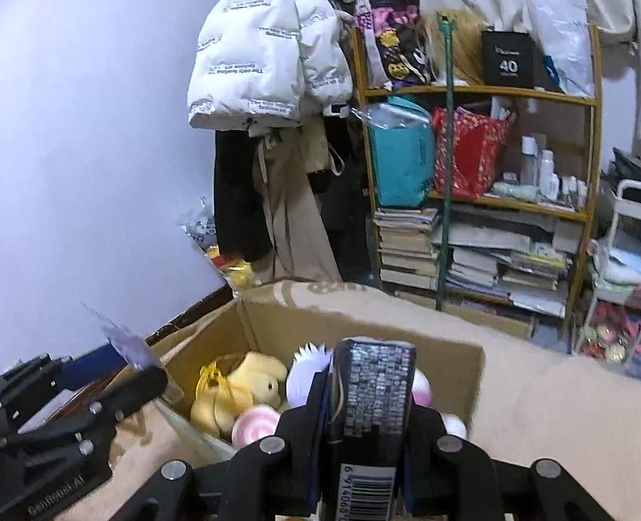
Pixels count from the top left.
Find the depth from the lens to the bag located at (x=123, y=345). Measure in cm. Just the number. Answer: 15.5
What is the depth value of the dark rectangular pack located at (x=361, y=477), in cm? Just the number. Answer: 7.4
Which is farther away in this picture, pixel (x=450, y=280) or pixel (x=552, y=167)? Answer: pixel (x=450, y=280)
